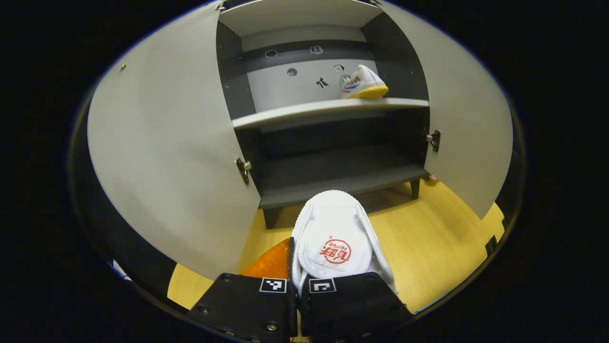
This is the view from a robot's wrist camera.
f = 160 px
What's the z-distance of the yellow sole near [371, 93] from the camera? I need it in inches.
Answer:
Somewhere near 8 inches.
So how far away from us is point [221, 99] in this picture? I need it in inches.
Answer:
9 inches.
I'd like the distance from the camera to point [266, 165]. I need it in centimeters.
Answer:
50 centimeters, roughly.
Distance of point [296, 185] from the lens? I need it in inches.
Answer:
Around 14 inches.
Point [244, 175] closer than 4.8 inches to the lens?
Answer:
No.
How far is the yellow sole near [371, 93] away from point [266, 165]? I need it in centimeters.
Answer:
40 centimeters
